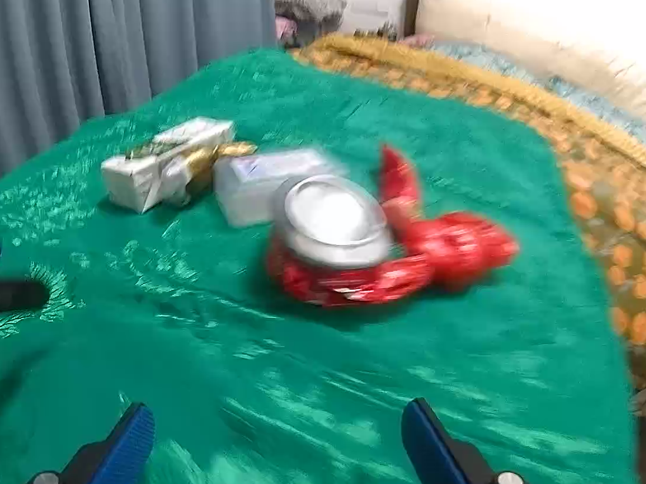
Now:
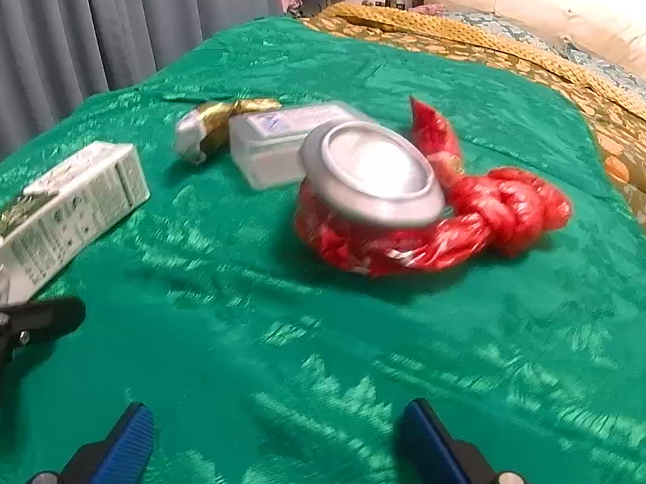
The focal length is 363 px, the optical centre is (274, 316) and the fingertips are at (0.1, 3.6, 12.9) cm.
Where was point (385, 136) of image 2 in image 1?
[342, 189]
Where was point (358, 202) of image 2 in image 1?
[313, 248]
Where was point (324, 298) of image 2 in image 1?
[285, 324]
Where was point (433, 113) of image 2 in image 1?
[400, 158]
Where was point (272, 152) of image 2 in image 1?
[251, 194]
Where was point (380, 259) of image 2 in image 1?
[332, 293]
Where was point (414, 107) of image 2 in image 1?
[383, 151]
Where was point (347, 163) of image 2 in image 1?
[305, 214]
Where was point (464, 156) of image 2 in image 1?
[424, 199]
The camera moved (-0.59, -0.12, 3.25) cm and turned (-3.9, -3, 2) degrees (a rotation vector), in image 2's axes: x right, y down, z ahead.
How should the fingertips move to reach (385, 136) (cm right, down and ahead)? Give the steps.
Same point in image 1: (342, 189)
Lens distortion: too large to triangulate
Depth ≈ 14.2 cm
Right of the camera ≈ 4.9 cm
Down from the camera ≈ -8.0 cm
Offset = (right, down, depth) − fingertips = (4.9, -8.0, 14.2) − (0.1, 3.6, 12.9) = (4.8, -11.6, 1.3) cm
Between the fingers? no
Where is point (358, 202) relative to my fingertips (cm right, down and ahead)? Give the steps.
Same point in image 1: (313, 248)
Lens distortion: too large to triangulate
Depth ≈ 13.0 cm
Right of the camera ≈ 3.2 cm
Down from the camera ≈ -4.3 cm
Offset = (right, down, depth) − fingertips = (3.2, -4.3, 13.0) − (0.1, 3.6, 12.9) = (3.1, -7.9, 0.1) cm
Between the fingers? no
